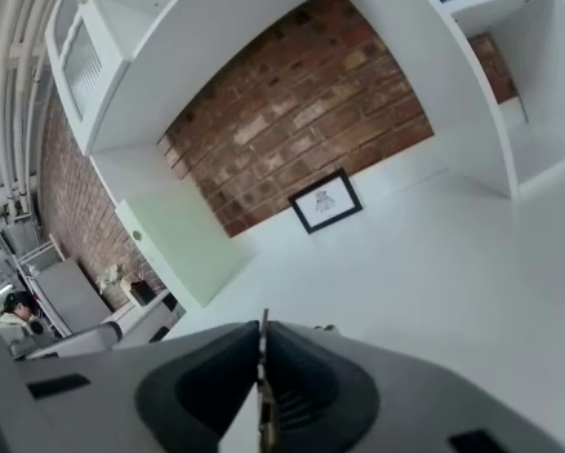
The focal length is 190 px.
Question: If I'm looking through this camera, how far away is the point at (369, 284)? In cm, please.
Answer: The depth is 24 cm.

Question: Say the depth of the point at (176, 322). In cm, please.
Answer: It's about 86 cm away.

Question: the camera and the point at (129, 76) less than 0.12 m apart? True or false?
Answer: false

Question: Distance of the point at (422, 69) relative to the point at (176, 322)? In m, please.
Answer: About 1.27 m.

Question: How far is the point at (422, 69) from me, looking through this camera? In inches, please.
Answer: Depth: 10 in.

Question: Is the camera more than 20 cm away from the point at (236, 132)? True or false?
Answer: true

